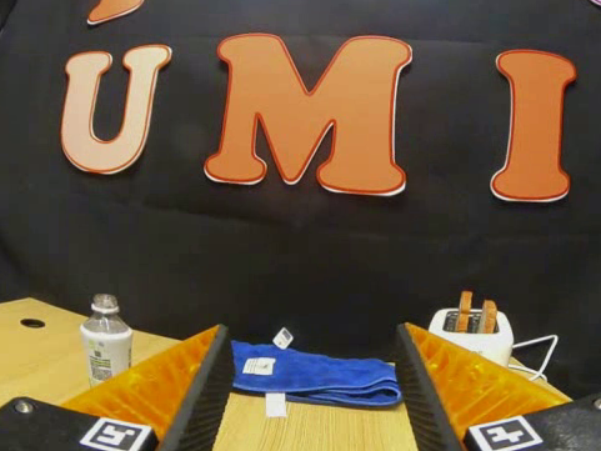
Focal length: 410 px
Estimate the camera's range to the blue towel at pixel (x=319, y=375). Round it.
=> About 63 centimetres.
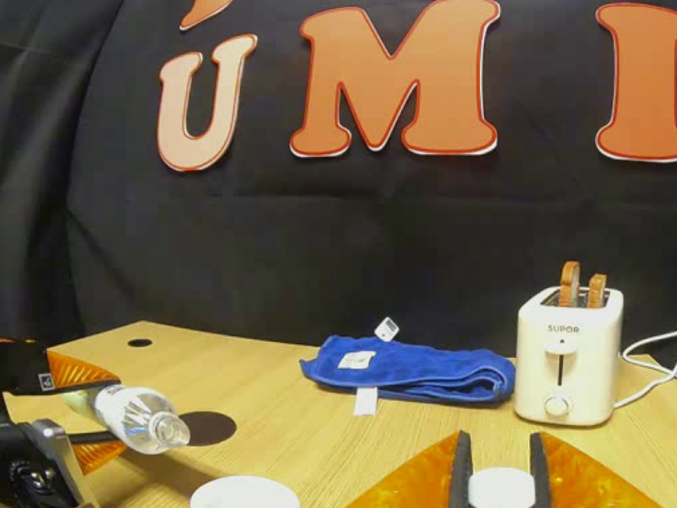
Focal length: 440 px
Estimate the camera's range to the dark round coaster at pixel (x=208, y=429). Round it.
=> About 49 centimetres.
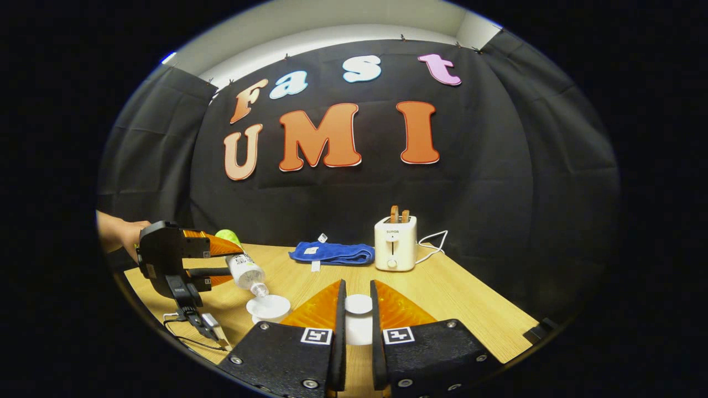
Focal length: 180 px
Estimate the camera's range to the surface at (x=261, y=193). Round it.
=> About 76 centimetres.
